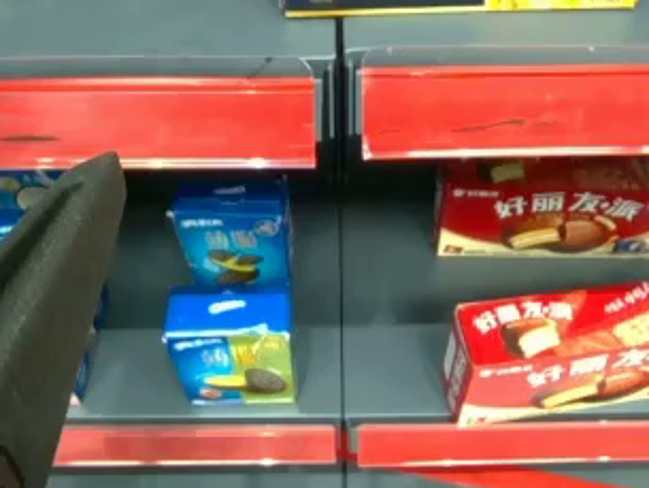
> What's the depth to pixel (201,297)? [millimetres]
Roughly 575 mm from the viewpoint.
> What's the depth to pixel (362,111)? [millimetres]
Roughly 320 mm from the viewpoint.
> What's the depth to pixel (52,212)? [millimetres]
Roughly 105 mm from the viewpoint.
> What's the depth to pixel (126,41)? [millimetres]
Roughly 315 mm from the viewpoint.
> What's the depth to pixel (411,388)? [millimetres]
Roughly 661 mm from the viewpoint.
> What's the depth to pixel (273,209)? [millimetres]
Roughly 605 mm from the viewpoint.
